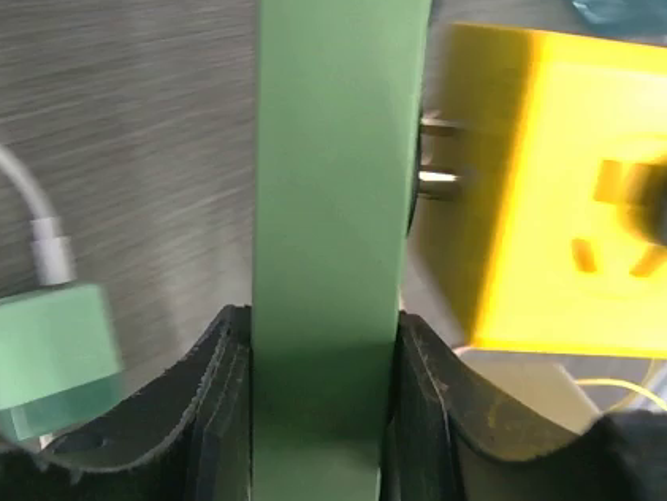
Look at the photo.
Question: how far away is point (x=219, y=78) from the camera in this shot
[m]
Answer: Roughly 0.269 m

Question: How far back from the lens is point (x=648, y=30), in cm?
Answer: Roughly 45.1 cm

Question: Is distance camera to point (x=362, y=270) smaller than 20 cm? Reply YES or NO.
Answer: YES

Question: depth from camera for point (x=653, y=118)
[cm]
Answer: Roughly 10.5 cm

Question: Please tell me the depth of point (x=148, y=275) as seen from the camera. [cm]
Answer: Roughly 25.0 cm

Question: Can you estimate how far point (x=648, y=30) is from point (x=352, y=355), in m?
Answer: Roughly 0.442 m

